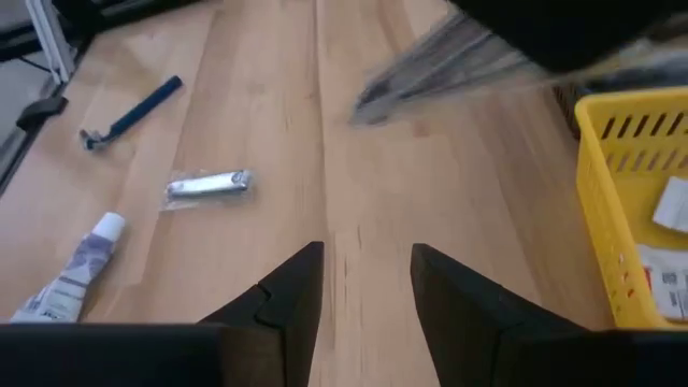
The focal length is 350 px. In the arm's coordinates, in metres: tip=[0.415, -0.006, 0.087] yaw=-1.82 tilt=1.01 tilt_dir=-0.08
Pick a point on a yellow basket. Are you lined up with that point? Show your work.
Yellow basket: pixel (634, 124)
Going straight down, the gripper lands at: (406, 331)
Offset right in the image ≈ 0.127 m
Offset up in the image ≈ 0.082 m
Image right, in the arm's axes = (cos(yaw), sin(yaw)) = (cos(-1.82), sin(-1.82)) = (-0.247, -0.969)
Image up, in the arm's axes = (-sin(yaw), cos(yaw)) = (0.969, -0.247)
Move = offset right × image right + offset up × image up = 0.127 × (-0.247, -0.969) + 0.082 × (0.969, -0.247) = (0.048, -0.143) m
Target = tip + move = (0.415, -0.006) + (0.048, -0.143) = (0.463, -0.149) m
Distance to move = √(0.048² + (-0.143)²) = 0.151 m
Lined up (within 0.02 m)? 0.151 ≥ 0.02, so no
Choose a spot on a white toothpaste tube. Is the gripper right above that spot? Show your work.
White toothpaste tube: pixel (54, 306)
Going straight down, the gripper lands at: (406, 331)
Offset right in the image ≈ -0.229 m
Offset up in the image ≈ 0.024 m
Image right, in the arm's axes = (cos(yaw), sin(yaw)) = (cos(-1.82), sin(-1.82)) = (-0.247, -0.969)
Image up, in the arm's axes = (-sin(yaw), cos(yaw)) = (0.969, -0.247)
Move = offset right × image right + offset up × image up = -0.229 × (-0.247, -0.969) + 0.024 × (0.969, -0.247) = (0.080, 0.216) m
Target = tip + move = (0.415, -0.006) + (0.080, 0.216) = (0.495, 0.210) m
Distance to move = √(0.080² + 0.216²) = 0.230 m
Lined up (within 0.02 m)? 0.230 ≥ 0.02, so no
